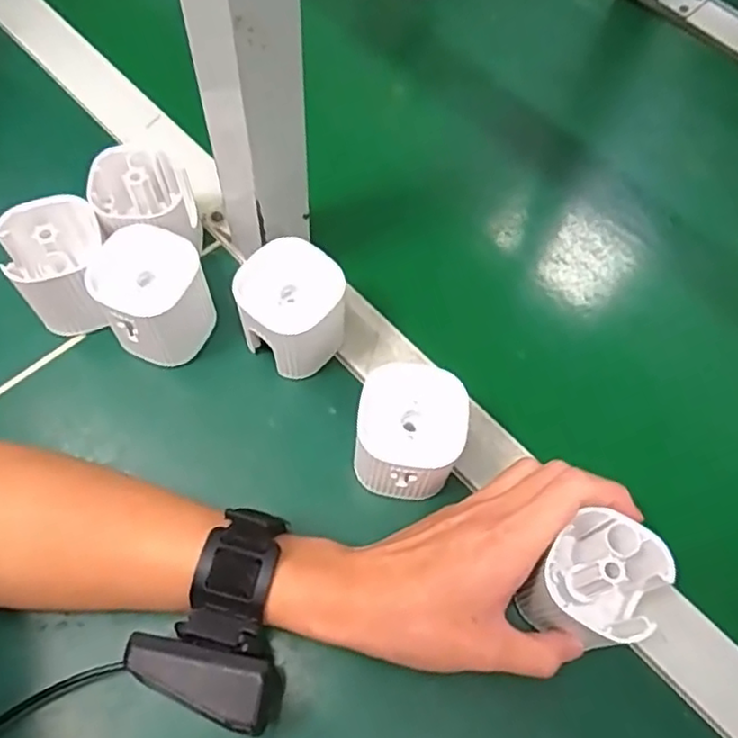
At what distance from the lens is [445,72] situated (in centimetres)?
57.2

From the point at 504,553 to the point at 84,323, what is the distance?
28.2cm

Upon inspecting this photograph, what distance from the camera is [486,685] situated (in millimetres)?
329

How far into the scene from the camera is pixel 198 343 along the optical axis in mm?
394

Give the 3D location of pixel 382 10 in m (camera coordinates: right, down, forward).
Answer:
(0.011, -0.314, 0.581)

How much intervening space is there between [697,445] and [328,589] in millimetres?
321

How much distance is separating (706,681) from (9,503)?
1.161ft

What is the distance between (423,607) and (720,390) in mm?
309

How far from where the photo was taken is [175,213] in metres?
0.385

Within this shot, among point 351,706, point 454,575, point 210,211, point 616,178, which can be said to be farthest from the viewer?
point 616,178

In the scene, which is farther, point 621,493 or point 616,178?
point 616,178

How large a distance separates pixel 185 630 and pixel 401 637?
100 mm

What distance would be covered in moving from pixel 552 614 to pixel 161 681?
0.189m

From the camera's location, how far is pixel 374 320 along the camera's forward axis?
42.4 centimetres

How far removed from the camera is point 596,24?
60.5cm

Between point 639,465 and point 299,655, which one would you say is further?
point 639,465

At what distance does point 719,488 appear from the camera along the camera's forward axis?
480mm

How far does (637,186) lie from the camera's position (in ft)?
1.653

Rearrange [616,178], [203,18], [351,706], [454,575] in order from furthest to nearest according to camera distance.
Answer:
[203,18] > [616,178] > [351,706] > [454,575]

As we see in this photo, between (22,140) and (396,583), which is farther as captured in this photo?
(22,140)

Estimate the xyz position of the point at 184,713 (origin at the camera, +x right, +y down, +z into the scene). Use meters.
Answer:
(-0.091, 0.170, 0.327)

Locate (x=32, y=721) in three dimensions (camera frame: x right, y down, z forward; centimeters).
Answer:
(-16.2, 17.0, 31.9)

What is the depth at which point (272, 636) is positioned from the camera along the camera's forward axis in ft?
1.096
